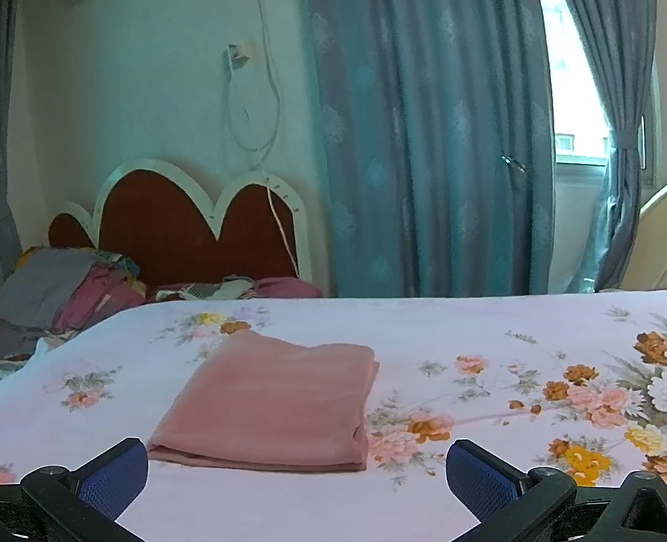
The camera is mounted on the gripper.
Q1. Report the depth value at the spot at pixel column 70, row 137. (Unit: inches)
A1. Its depth is about 78.9in.

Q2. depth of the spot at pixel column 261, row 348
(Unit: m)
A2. Its depth is about 0.690m.

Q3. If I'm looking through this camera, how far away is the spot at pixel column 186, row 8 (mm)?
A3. Estimated at 1735mm.

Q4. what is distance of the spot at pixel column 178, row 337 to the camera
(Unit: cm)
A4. Somewhere near 82.0cm.

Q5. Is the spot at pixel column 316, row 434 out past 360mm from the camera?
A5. Yes.

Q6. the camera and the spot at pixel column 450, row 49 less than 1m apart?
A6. No.

